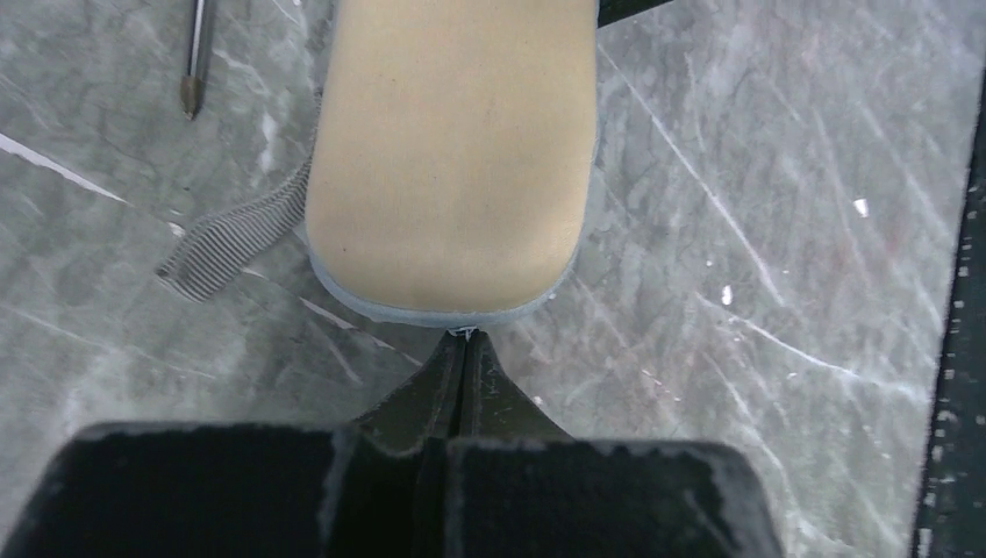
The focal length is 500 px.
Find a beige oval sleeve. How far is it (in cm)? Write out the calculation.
Pixel: (450, 180)
Edges: (314, 155), (591, 155)
Span in pixels = 591 - 314 = 277 px
True span ≈ 6.7 cm
Distance from the camera = focal length · true span / span in pixels = 500 · 6.7 / 277 = 12.1 cm
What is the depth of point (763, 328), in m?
0.213
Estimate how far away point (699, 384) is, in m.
0.195
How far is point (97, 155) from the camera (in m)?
0.136
